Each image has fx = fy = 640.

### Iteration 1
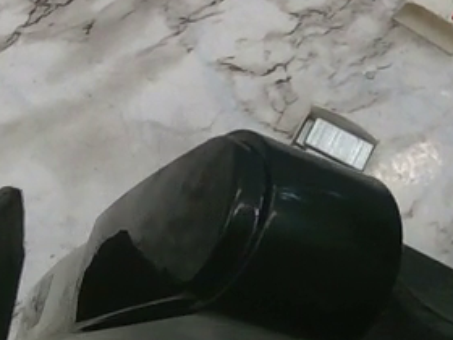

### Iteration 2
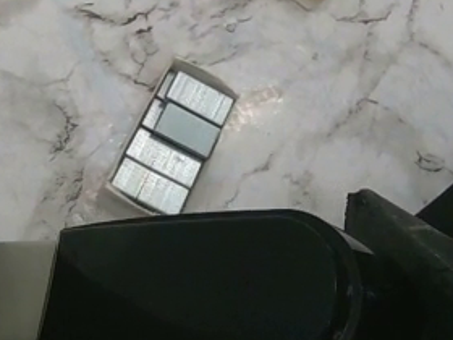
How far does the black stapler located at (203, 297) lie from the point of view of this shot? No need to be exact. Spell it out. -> One hundred five millimetres
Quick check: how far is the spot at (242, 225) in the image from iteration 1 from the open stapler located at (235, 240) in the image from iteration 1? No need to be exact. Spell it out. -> Two millimetres
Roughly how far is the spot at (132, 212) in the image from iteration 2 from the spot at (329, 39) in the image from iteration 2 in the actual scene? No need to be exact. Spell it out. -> One hundred sixteen millimetres
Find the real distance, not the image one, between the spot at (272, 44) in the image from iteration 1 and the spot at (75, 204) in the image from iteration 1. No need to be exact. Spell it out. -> One hundred six millimetres
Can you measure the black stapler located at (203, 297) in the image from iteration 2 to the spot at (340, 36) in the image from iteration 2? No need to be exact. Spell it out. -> One hundred ninety-eight millimetres
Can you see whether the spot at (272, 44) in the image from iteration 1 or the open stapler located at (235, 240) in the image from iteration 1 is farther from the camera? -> The spot at (272, 44) in the image from iteration 1
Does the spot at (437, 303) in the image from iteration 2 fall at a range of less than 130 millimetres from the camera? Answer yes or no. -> Yes
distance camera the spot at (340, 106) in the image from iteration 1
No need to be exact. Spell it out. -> Two hundred sixty-one millimetres
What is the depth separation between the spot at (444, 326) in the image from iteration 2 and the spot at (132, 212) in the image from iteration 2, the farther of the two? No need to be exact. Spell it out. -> One hundred thirty-one millimetres
